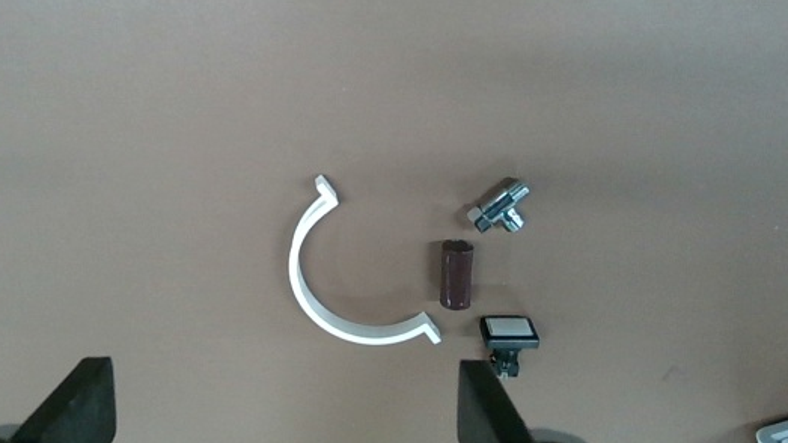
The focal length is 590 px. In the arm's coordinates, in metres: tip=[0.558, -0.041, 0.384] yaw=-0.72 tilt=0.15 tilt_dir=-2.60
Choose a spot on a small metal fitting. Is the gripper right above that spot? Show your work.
Small metal fitting: pixel (496, 210)
Where the gripper would land: (330, 142)
Offset right in the picture ≈ 0.151 m
Offset up in the picture ≈ -0.062 m
Picture right, in the arm's axes = (cos(yaw), sin(yaw)) = (cos(-0.72), sin(-0.72)) = (0.752, -0.659)
Picture up, in the arm's axes = (-sin(yaw), cos(yaw)) = (0.659, 0.752)
Move = offset right × picture right + offset up × picture up = 0.151 × (0.752, -0.659) + (-0.062) × (0.659, 0.752) = (0.073, -0.146) m
Goal = tip + move = (0.558, -0.041) + (0.073, -0.146) = (0.631, -0.187) m
Length of the move = √(0.073² + (-0.146)²) = 0.163 m
Lined up (within 0.02 m)? 0.163 ≥ 0.02, so no
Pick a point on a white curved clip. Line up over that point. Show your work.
White curved clip: pixel (345, 330)
Where the gripper would land: (330, 142)
Offset right in the picture ≈ 0.012 m
Offset up in the picture ≈ -0.186 m
Picture right, in the arm's axes = (cos(yaw), sin(yaw)) = (cos(-0.72), sin(-0.72)) = (0.752, -0.659)
Picture up, in the arm's axes = (-sin(yaw), cos(yaw)) = (0.659, 0.752)
Move = offset right × picture right + offset up × picture up = 0.012 × (0.752, -0.659) + (-0.186) × (0.659, 0.752) = (-0.114, -0.148) m
Goal = tip + move = (0.558, -0.041) + (-0.114, -0.148) = (0.444, -0.189) m
Length of the move = √((-0.114)² + (-0.148)²) = 0.187 m
Lined up before moving (within 0.02 m)? 0.187 ≥ 0.02, so no
